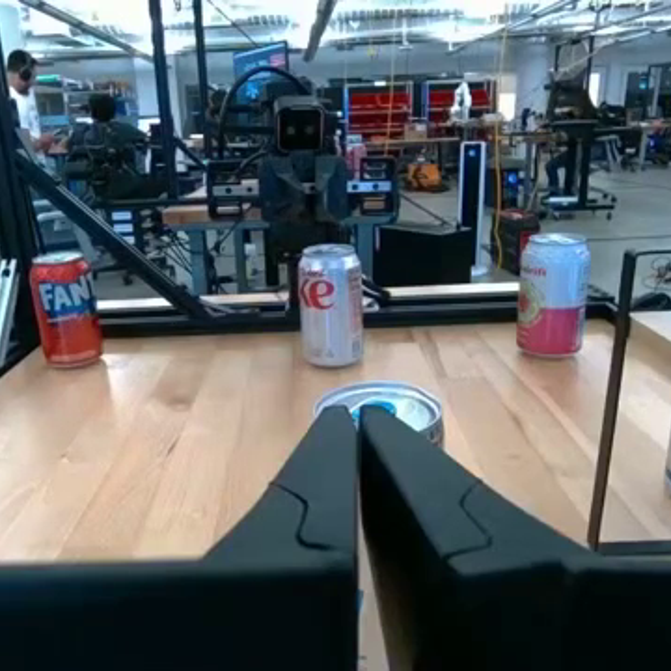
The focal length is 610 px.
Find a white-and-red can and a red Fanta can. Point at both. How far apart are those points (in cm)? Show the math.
White-and-red can: at (556, 260), depth ≈ 60.4 cm
Red Fanta can: at (62, 280), depth ≈ 64.4 cm
Offset in the image plane ≈ 50.5 cm
Depth offset = 64.4 - 60.4 = 4.0 cm
Total distance = sqrt(offset in the image plane^2 + depth offset^2) = sqrt(50.5^2 + 4.0^2) = 50.7 cm
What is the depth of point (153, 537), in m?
0.387
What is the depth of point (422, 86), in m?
4.160
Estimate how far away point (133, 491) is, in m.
0.441
